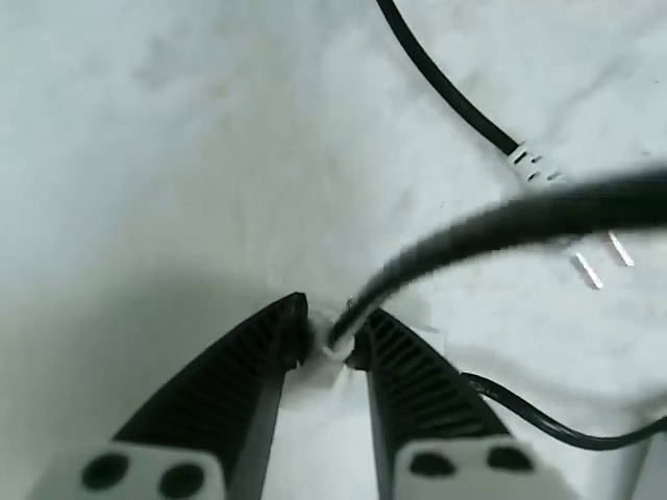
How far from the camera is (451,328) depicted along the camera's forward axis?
0.498ft

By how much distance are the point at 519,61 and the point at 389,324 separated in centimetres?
9.6

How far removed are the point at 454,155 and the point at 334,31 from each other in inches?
2.14

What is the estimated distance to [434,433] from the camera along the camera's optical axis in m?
0.084

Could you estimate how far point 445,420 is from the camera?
3.46 inches

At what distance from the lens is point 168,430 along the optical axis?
8.3 cm

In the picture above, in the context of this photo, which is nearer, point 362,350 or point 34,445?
point 362,350

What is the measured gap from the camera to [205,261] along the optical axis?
14.6 centimetres

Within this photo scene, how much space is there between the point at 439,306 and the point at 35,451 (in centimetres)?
13.2

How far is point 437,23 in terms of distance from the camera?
150 millimetres

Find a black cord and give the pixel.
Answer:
(499, 223)

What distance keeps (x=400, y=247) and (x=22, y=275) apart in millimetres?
116

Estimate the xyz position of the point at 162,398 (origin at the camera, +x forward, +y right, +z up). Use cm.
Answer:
(9.1, -3.5, -2.9)

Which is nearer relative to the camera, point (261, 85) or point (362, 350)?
point (362, 350)

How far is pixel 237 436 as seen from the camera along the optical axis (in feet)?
0.275

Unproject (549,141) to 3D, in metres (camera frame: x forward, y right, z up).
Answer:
(0.153, 0.067, 0.035)

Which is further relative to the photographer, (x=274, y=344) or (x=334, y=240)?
(x=334, y=240)

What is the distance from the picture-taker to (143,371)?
14.5 cm
